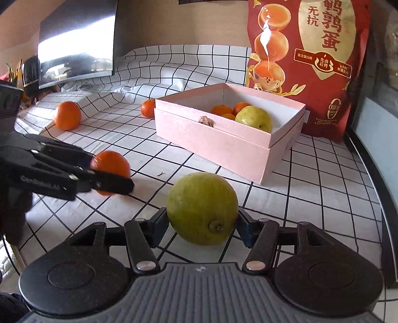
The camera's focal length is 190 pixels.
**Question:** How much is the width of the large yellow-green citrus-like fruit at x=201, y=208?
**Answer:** 49 mm.

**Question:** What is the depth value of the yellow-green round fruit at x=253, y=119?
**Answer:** 267 mm.

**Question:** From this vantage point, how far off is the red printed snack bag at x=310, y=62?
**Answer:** 264 mm.

